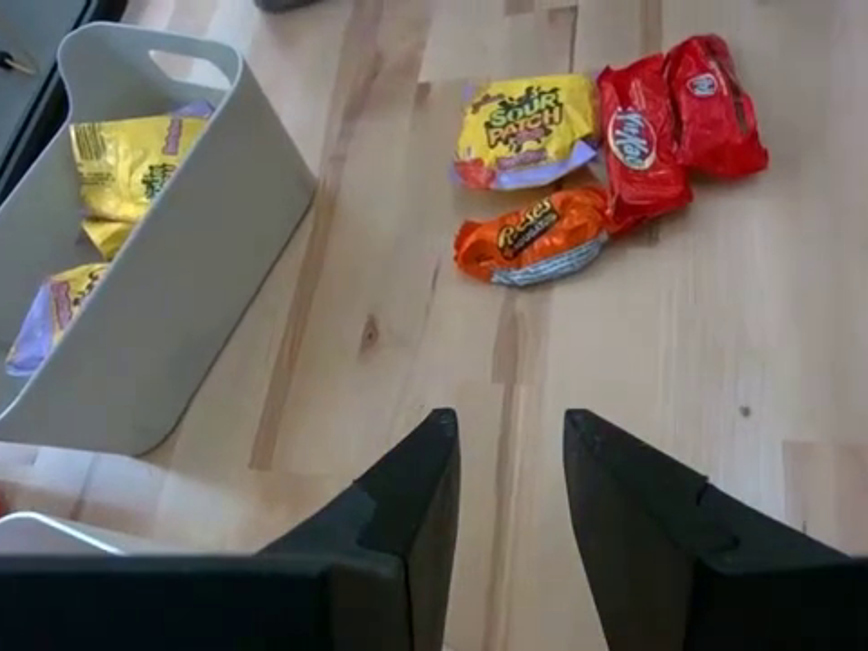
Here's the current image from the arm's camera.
[request] To slide the red candy at (644, 170) to the horizontal centre of the photo, which way should it move, right or left?
[reply] left
[request] In normalised coordinates running from -1 at the left edge to +1 at the right edge, is the red candy at (644, 170)'s horizontal coordinate negative or positive?
[reply] positive
